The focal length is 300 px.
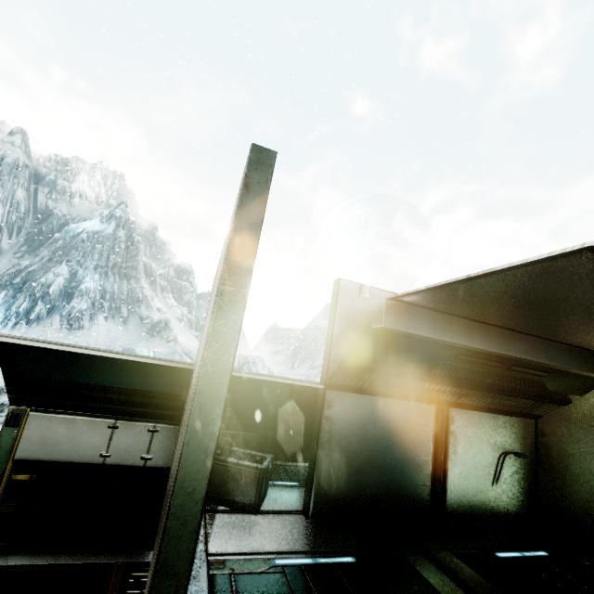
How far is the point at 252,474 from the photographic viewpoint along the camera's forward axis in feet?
10.3

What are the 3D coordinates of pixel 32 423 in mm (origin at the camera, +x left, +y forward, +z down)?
(3516, 3941, 1681)

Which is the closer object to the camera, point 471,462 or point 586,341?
point 586,341

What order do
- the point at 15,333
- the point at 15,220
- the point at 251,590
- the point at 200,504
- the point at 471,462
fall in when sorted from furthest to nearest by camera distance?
1. the point at 15,220
2. the point at 15,333
3. the point at 471,462
4. the point at 251,590
5. the point at 200,504

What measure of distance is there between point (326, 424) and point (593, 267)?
2.73m

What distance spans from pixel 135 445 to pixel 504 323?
4908mm

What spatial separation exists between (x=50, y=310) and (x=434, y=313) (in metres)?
30.5

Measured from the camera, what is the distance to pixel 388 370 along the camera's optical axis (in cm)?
321

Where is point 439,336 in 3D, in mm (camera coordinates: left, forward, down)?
(-1331, 2775, 369)

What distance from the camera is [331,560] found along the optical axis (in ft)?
8.29

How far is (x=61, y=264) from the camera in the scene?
26.8 meters

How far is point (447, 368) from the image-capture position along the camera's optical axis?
3428mm

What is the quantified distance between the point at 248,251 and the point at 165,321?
29737 millimetres

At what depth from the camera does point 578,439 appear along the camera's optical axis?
3.88 m

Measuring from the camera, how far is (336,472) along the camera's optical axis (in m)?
3.32

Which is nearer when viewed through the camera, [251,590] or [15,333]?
[251,590]

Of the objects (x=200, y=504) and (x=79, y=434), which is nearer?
(x=200, y=504)

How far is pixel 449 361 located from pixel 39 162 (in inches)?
1973

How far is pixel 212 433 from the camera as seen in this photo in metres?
1.34

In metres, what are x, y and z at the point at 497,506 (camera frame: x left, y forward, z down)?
(-2.66, 3.93, 2.77)

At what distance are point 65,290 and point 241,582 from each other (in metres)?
30.9

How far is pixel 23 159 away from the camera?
32688mm

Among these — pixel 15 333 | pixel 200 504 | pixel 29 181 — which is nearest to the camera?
pixel 200 504
